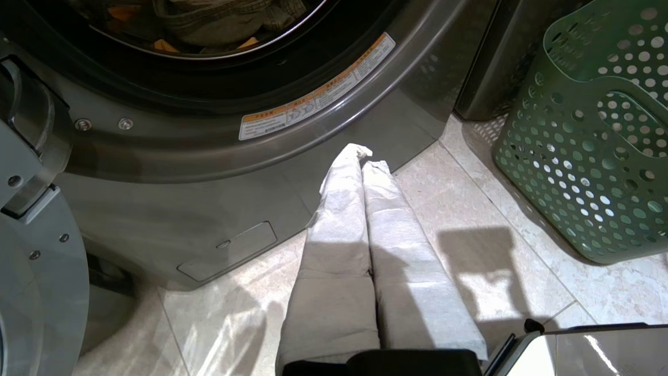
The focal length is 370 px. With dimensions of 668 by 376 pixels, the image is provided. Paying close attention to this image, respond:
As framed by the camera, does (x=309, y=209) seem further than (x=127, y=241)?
Yes

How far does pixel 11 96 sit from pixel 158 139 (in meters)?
0.141

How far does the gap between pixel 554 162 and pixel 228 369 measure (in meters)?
0.649

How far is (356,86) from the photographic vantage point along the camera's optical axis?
1.695 feet

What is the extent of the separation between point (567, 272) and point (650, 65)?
38.5cm

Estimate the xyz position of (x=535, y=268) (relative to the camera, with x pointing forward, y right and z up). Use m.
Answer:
(0.702, 0.370, -0.148)

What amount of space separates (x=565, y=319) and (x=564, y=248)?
135 mm

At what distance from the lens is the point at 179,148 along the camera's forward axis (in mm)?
417

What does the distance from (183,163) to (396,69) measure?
307 mm

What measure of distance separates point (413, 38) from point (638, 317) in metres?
0.607

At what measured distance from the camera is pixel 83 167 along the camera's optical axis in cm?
34.1

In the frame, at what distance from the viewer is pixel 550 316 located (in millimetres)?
658

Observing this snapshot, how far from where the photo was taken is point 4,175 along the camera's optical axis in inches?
9.29

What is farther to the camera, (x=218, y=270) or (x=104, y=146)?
(x=218, y=270)

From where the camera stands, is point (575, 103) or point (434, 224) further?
point (434, 224)

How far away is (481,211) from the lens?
762 mm

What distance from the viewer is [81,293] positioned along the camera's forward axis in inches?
12.83

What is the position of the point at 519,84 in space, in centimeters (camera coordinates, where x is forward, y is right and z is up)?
(76.7, 37.1, 21.0)

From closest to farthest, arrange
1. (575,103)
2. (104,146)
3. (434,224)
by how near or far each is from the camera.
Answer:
1. (104,146)
2. (575,103)
3. (434,224)

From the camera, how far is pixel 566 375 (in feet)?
1.379

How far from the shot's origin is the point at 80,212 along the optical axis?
0.375m

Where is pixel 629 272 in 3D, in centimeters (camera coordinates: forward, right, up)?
(68.8, 53.4, -15.3)

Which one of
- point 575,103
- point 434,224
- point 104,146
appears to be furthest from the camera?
point 434,224
